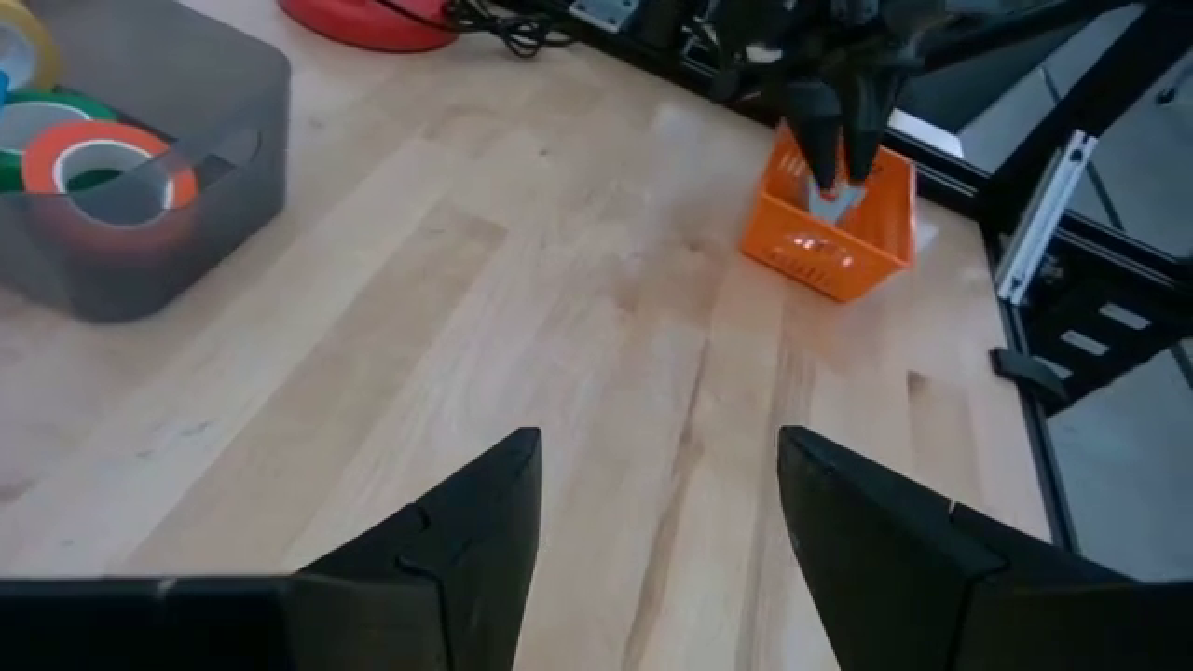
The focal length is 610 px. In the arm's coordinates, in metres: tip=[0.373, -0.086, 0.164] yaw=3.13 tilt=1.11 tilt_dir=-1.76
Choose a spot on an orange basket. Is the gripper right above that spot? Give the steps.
Orange basket: at (834, 252)
Spot straight below the gripper: (485, 668)
Offset right in the image ≈ 0.193 m
Offset up in the image ≈ 0.255 m
Image right, in the arm's axes = (cos(yaw), sin(yaw)) = (cos(3.13), sin(3.13)) = (-1.000, 0.012)
Image up, in the arm's axes = (-sin(yaw), cos(yaw)) = (-0.012, -1.000)
Move = offset right · image right + offset up · image up = 0.193 · (-1.000, 0.012) + 0.255 · (-0.012, -1.000) = (-0.196, -0.253) m
Goal = tip + move = (0.373, -0.086) + (-0.196, -0.253) = (0.177, -0.339) m
Distance to move = √((-0.196)² + (-0.253)²) = 0.320 m
Lined up (within 0.02 m)? 0.320 ≥ 0.02, so no
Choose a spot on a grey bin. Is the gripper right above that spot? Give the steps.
Grey bin: at (224, 205)
Spot straight below the gripper: (485, 668)
Offset right in the image ≈ -0.154 m
Offset up in the image ≈ 0.178 m
Image right, in the arm's axes = (cos(yaw), sin(yaw)) = (cos(3.13), sin(3.13)) = (-1.000, 0.012)
Image up, in the arm's axes = (-sin(yaw), cos(yaw)) = (-0.012, -1.000)
Move = offset right · image right + offset up · image up = -0.154 · (-1.000, 0.012) + 0.178 · (-0.012, -1.000) = (0.152, -0.180) m
Goal = tip + move = (0.373, -0.086) + (0.152, -0.180) = (0.525, -0.266) m
Distance to move = √(0.152² + (-0.180)²) = 0.236 m
Lined up (within 0.02 m)? 0.236 ≥ 0.02, so no
